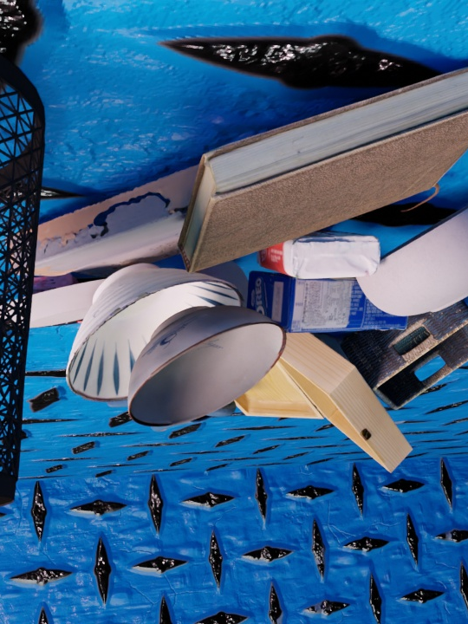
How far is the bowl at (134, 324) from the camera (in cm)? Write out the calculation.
Edges: (73, 391), (216, 277)
Real size ≈ 17.0 cm
Size in the image = √((216 - 73)² + (391 - 277)²) = 183 px
Focal length ≈ 800 px
Distance = focal length × real size / size in the image = 800 × 17.0 / 183 = 74.3 cm
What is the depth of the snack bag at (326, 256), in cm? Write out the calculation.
Edges: (257, 256), (380, 256)
Real size ≈ 10.7 cm
Size in the image = 380 - 257 = 123 px
Distance = focal length × real size / size in the image = 800 × 10.7 / 123 = 69.6 cm
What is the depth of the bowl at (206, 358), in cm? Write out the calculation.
Edges: (129, 413), (280, 326)
Real size ≈ 15.3 cm
Size in the image = √((280 - 129)² + (413 - 326)²) = 174 px
Distance = focal length × real size / size in the image = 800 × 15.3 / 174 = 70.3 cm
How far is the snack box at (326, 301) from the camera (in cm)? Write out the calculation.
Edges: (246, 303), (407, 318)
Real size ≈ 16.4 cm
Size in the image = √((407 - 246)² + (318 - 303)²) = 162 px
Distance = focal length × real size / size in the image = 800 × 16.4 / 162 = 81.0 cm
